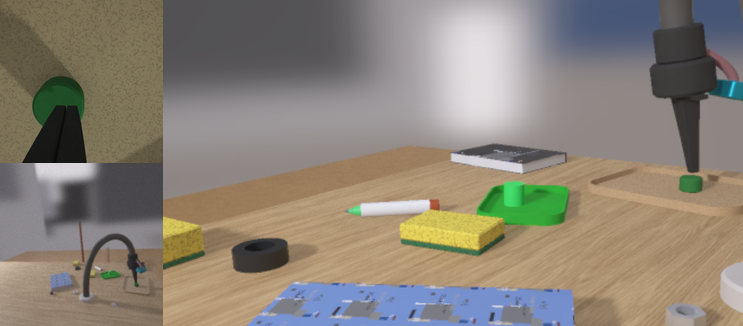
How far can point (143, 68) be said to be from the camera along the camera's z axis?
0.427ft

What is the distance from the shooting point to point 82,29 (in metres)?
0.125

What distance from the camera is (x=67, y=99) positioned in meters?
0.115

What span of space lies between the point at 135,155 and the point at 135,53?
7.6cm

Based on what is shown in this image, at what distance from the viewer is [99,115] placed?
0.455ft

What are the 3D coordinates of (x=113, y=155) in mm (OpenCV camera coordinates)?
(23, 55, 146)

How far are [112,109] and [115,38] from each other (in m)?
0.049

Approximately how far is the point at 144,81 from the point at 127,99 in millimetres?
16

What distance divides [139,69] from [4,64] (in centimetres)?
9.0

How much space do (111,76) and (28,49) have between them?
0.057 meters

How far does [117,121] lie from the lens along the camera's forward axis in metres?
0.140

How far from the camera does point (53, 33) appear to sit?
12.6 centimetres

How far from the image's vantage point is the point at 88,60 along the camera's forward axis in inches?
5.09

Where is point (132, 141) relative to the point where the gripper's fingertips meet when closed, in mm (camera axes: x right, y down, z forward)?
(45, 26, 35)

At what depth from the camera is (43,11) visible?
12.2 cm

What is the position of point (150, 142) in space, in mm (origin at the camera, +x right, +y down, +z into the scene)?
(51, 45, 143)

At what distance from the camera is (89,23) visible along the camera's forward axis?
124 millimetres

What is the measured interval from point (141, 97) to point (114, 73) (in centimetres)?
2.6

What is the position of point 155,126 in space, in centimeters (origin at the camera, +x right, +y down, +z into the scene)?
(5.4, 3.3, 14.0)
